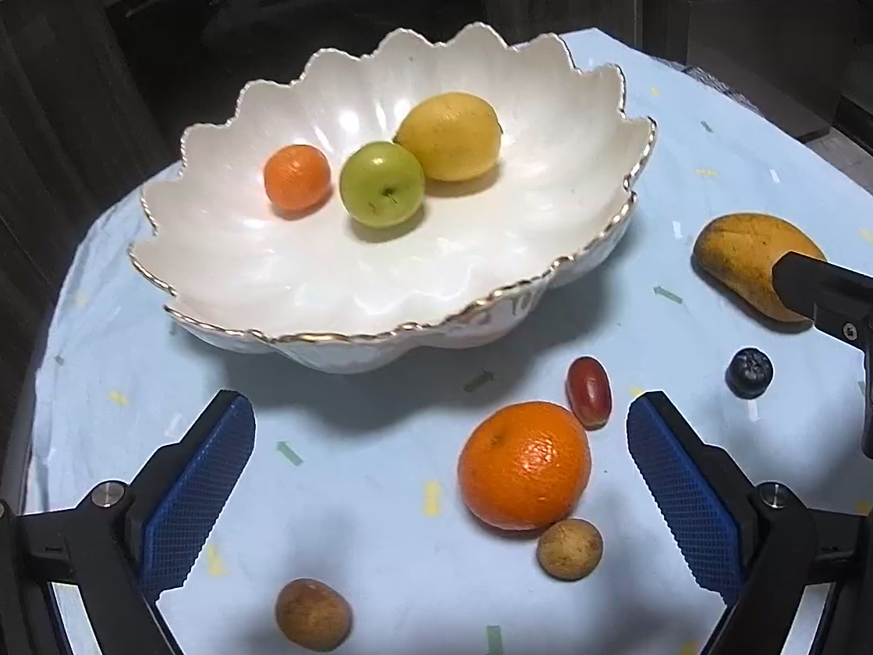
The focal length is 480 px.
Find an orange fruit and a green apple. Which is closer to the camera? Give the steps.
Orange fruit: at (524, 468), depth ~ 13.8 cm
Green apple: at (381, 176), depth ~ 25.2 cm
Comparison: 13.8 < 25.2
Closer to the camera: orange fruit
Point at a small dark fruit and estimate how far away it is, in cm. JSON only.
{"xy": [750, 373], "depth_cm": 16.7}
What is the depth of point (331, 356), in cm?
15.9
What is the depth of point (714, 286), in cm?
21.4
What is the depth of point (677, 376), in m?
0.186
